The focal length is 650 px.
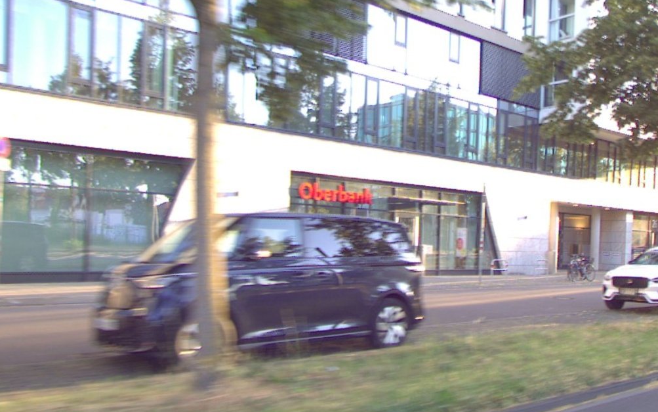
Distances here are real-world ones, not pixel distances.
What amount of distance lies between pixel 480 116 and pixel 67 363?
23023 millimetres

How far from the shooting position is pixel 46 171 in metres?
17.8

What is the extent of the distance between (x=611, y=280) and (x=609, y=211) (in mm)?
23046

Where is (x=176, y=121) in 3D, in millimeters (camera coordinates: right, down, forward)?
(-4421, -2324, 19353)

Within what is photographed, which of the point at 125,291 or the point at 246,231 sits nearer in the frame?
the point at 125,291

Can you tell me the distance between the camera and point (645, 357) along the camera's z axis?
305 inches

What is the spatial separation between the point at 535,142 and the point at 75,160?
20759 millimetres

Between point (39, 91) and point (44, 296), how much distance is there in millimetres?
6014

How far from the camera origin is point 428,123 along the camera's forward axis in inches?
1162

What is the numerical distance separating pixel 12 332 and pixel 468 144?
21.1 m

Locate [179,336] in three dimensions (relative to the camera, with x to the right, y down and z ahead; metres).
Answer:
(-1.21, 1.03, 5.30)

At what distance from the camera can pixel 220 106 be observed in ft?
18.6

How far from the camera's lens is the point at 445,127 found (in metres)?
26.7

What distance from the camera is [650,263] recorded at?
15626 millimetres

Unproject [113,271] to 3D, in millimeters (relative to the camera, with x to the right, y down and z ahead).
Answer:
(-2603, 777, 7995)

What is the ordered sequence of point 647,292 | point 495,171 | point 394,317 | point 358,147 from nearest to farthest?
point 394,317 < point 647,292 < point 358,147 < point 495,171

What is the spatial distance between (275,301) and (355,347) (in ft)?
5.62

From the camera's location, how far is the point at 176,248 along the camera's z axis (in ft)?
29.9

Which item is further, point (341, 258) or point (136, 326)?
point (341, 258)

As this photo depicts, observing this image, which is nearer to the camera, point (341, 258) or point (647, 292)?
point (341, 258)

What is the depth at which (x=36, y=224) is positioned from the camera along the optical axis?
17.5 metres

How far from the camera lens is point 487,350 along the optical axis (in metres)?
8.15

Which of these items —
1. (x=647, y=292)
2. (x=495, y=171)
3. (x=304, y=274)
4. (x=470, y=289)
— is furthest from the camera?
(x=495, y=171)
